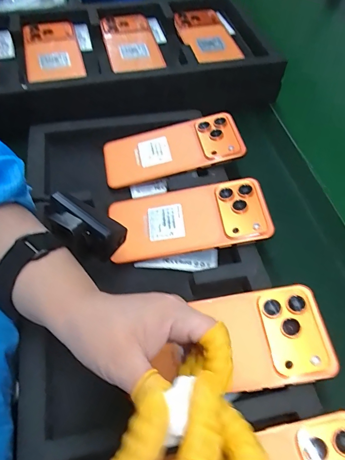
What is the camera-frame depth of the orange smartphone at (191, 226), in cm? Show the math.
Edges: (111, 256), (274, 227)
True span parallel to the image plane ≈ 17.2 cm
Span in the image = √((274 − 111)² + (256 − 227)²) = 166 px
Focal length ≈ 350 px
Depth = focal length × true span / span in the image = 350 × 17.2 / 166 = 36.3 cm
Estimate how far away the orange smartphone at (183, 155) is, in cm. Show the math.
Edges: (105, 168), (239, 134)
True span parallel to the image plane ≈ 16.8 cm
Span in the image = √((239 − 105)² + (168 − 134)²) = 138 px
Depth = focal length × true span / span in the image = 350 × 16.8 / 138 = 42.6 cm
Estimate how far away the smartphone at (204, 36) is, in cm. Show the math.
Edges: (174, 14), (244, 58)
True span parallel to the image plane ≈ 12.4 cm
Span in the image = √((244 − 174)² + (58 − 14)²) = 83 px
Depth = focal length × true span / span in the image = 350 × 12.4 / 83 = 52.3 cm
